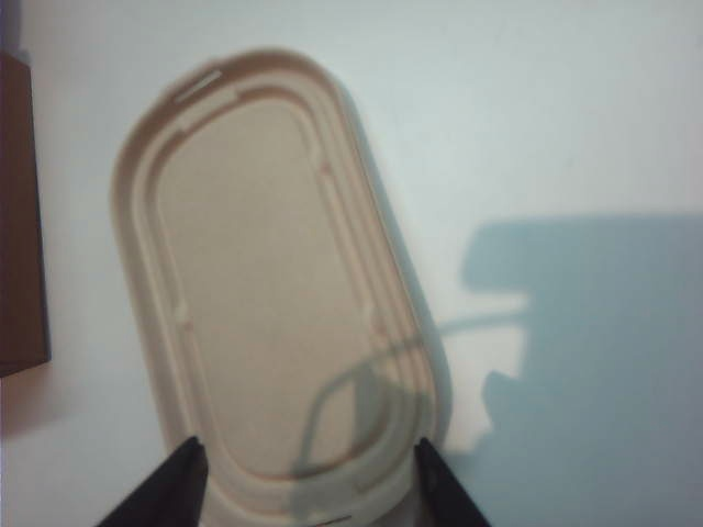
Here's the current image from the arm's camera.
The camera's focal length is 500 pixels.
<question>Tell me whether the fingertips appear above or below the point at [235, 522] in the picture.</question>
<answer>Above</answer>
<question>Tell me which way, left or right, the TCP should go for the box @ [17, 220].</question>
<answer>Left</answer>
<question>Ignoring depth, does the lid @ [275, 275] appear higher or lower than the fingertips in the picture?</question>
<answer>Higher</answer>
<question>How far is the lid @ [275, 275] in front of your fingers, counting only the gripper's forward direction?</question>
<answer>4.5 inches</answer>
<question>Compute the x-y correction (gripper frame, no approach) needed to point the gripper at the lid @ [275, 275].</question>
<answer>Left by 1.1 inches and down by 1.3 inches</answer>
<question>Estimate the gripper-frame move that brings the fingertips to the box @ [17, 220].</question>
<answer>Left by 7.0 inches, down by 1.6 inches and forward by 6.9 inches</answer>
